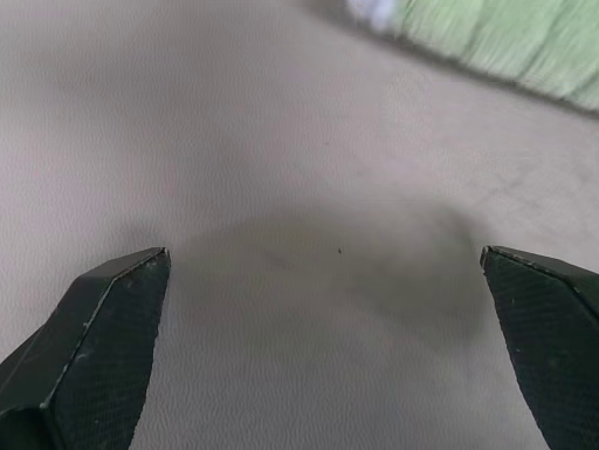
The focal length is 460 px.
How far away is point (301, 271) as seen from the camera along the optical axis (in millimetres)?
108

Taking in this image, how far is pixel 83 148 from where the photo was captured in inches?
4.48

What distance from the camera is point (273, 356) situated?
101 millimetres

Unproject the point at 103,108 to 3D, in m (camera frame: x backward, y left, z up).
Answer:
(-0.117, 0.051, 0.030)

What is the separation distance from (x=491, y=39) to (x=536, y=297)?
0.063 meters

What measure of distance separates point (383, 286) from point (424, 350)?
0.65 inches

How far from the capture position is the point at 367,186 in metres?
0.114

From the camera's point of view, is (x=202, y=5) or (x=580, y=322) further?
(x=202, y=5)

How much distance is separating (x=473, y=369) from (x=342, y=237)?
0.041m

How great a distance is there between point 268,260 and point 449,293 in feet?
0.140

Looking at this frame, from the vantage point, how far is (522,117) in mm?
120

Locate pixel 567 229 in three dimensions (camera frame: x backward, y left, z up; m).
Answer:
(-0.114, -0.065, -0.001)

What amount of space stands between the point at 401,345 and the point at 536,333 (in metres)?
0.029

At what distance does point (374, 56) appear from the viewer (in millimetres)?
123

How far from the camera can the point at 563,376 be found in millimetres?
75

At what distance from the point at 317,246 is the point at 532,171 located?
0.058 m

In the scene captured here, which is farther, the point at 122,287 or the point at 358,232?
the point at 358,232

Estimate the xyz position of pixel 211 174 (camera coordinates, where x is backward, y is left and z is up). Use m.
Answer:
(-0.113, 0.022, 0.013)

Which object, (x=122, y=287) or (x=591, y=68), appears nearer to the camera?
(x=122, y=287)

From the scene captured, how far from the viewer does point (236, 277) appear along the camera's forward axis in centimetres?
10.7

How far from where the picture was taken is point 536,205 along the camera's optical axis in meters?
0.115
